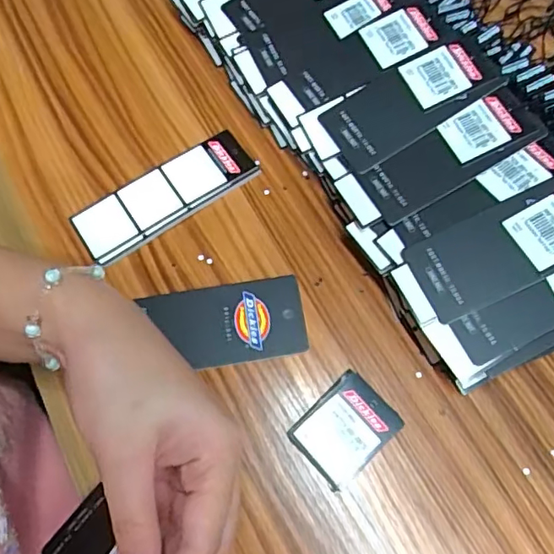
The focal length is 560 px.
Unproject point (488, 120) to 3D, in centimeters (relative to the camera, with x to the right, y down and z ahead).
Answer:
(12.7, -9.4, 33.6)

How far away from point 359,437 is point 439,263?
0.345ft

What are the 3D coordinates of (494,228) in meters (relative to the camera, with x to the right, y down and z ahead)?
(0.121, -0.027, 0.311)

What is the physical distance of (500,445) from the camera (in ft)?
0.983

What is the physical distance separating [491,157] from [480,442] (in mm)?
162

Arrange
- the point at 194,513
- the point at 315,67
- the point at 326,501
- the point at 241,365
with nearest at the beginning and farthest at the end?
the point at 194,513 → the point at 326,501 → the point at 241,365 → the point at 315,67

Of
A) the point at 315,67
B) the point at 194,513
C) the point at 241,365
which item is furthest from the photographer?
the point at 315,67

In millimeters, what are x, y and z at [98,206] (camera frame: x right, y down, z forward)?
(-116, -46, 362)

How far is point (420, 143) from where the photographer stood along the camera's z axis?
13.31 inches

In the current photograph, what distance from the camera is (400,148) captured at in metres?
0.338

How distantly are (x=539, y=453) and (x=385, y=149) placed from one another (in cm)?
19.2

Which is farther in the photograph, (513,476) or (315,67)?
(315,67)

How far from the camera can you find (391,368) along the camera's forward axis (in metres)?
0.319

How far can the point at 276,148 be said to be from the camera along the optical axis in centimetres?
38.0

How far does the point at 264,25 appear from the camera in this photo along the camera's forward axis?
1.256 feet

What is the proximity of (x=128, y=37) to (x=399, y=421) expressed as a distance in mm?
338

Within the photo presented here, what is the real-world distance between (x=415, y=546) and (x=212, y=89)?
318 mm

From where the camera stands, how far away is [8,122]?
1.293ft

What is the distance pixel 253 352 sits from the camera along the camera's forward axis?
324 millimetres

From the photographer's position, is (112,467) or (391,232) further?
(391,232)

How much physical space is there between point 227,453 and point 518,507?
16.8 cm

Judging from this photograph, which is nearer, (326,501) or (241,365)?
(326,501)

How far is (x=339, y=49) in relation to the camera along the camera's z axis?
36.7 centimetres
